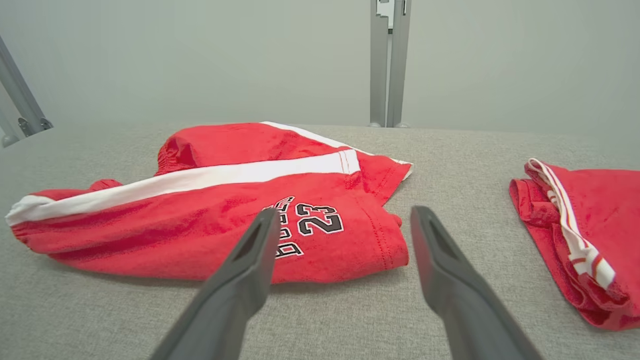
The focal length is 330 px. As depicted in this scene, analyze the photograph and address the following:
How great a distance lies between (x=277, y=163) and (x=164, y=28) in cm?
63.5

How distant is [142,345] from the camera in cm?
22.1

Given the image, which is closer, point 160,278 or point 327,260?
point 327,260

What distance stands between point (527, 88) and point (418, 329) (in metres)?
0.646

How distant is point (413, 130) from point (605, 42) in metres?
0.458

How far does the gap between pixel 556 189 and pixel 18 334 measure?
0.441 meters

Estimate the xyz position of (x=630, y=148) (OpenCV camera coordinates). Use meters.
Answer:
(0.394, -0.040, 0.391)

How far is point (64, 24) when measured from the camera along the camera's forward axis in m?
0.804

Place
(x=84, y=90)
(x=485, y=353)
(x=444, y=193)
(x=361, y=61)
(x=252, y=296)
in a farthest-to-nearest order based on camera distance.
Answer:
(x=84, y=90), (x=361, y=61), (x=444, y=193), (x=252, y=296), (x=485, y=353)

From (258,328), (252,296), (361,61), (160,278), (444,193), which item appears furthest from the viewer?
(361,61)

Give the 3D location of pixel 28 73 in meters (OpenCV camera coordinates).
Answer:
(-0.807, -0.296, 0.912)

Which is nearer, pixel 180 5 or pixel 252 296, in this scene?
pixel 252 296

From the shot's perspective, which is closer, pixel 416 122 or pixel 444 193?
pixel 444 193

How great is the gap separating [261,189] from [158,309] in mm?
122

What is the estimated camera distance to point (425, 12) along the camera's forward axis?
2.067ft

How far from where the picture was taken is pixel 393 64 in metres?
0.698

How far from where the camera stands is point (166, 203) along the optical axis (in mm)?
279

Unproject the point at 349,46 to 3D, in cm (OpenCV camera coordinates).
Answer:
(6.2, -28.2, 69.7)

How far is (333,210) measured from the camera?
0.834 ft

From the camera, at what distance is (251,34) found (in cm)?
72.8

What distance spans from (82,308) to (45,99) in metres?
0.987

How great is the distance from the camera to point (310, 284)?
24.5 cm

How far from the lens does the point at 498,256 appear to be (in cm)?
25.3
